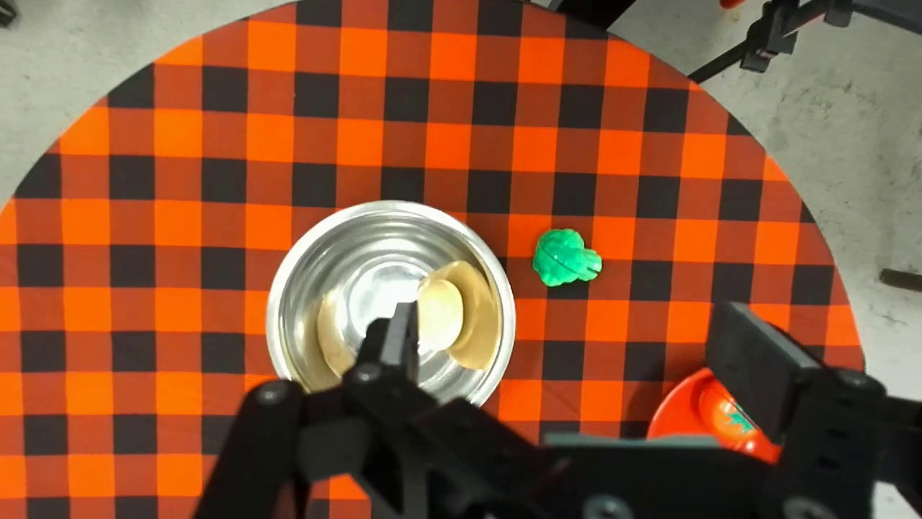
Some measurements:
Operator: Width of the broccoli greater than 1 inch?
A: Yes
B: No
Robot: A
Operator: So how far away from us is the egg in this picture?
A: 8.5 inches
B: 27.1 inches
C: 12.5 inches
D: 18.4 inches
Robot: D
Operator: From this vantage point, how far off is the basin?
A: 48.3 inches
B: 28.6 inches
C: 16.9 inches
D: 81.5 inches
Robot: C
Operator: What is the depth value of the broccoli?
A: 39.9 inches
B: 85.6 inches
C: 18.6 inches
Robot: C
